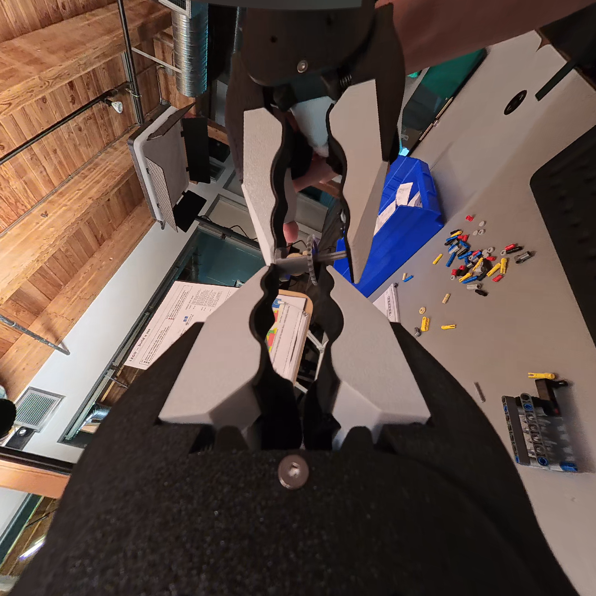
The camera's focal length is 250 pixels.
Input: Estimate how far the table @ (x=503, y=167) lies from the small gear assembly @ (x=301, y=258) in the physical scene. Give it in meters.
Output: 0.438
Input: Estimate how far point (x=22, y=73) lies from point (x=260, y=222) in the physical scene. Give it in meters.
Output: 3.113
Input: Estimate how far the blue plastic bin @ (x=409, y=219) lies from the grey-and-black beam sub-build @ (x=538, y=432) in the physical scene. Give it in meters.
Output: 0.361
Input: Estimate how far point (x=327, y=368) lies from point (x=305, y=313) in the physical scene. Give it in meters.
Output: 0.593
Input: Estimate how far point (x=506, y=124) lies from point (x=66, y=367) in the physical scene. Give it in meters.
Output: 4.505
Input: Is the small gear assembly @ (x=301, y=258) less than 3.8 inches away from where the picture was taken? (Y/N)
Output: N.
